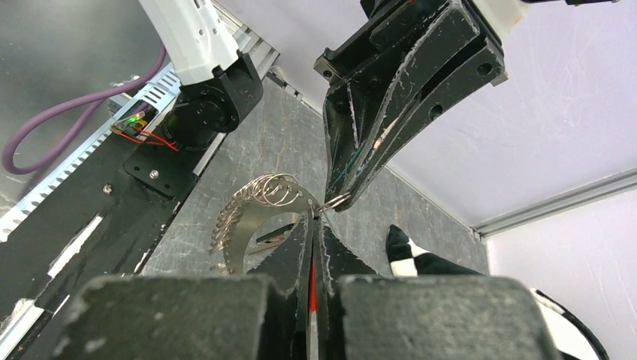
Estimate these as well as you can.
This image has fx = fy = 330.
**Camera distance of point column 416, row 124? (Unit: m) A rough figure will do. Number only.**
0.19

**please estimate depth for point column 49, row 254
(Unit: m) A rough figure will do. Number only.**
0.31

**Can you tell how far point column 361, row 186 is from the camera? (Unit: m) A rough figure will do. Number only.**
0.18

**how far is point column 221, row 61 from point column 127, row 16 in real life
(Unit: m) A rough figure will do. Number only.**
0.27

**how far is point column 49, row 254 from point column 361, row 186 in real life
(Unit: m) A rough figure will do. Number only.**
0.32

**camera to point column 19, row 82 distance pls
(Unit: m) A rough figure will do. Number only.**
0.36

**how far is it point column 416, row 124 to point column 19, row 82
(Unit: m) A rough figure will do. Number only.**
0.43

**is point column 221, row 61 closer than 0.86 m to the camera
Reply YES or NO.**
YES

